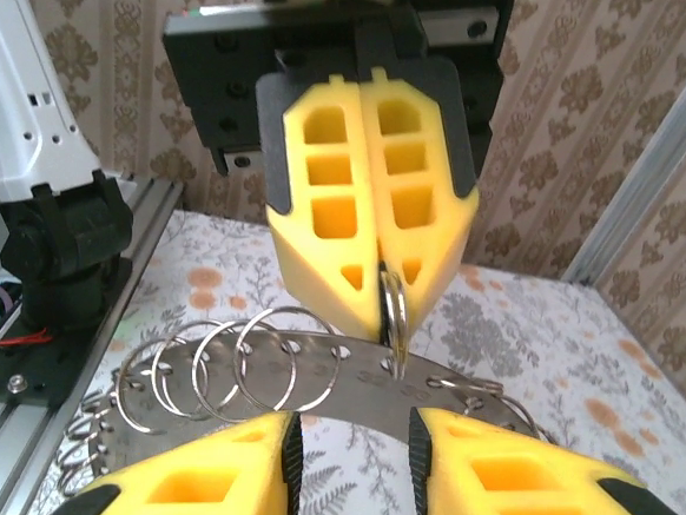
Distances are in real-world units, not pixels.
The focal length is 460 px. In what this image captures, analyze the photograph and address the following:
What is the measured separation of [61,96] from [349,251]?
358mm

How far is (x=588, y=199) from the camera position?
78.6 cm

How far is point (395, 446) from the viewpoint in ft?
1.396

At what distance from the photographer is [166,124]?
0.667 metres

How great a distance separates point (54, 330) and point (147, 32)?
401 millimetres

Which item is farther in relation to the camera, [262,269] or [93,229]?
[262,269]

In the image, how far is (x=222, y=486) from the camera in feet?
0.239

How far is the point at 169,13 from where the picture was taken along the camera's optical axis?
0.585m

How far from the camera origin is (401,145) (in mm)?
113

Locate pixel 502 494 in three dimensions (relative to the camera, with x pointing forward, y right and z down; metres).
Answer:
(0.061, 0.021, 0.032)

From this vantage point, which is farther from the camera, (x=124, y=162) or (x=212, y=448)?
(x=124, y=162)

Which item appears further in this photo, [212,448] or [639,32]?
[639,32]

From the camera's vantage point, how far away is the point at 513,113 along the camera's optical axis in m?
0.691

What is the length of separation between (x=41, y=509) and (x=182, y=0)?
56.1 cm

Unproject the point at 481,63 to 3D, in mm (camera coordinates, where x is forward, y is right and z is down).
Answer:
(151, 46, -65)

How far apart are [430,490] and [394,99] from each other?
8.9 centimetres

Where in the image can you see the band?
[325, 381]

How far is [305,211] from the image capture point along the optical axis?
0.108 meters
